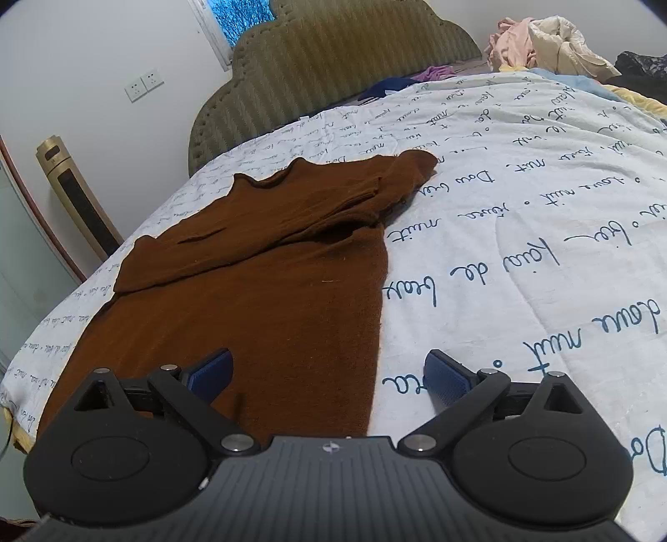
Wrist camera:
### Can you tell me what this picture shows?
A black gripper faces a brown long-sleeved top spread on a bed with a white sheet covered in blue handwriting-style print, with more fabric piled near the headboard.

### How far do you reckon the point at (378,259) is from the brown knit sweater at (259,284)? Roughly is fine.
10 centimetres.

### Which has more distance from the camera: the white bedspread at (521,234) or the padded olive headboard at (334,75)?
The padded olive headboard.

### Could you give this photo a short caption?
Brown top laid out on a bed

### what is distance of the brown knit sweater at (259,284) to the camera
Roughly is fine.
25 centimetres.

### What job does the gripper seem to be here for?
Probably folding clothes

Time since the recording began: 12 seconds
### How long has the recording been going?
12 seconds

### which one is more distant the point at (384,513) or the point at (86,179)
The point at (86,179).

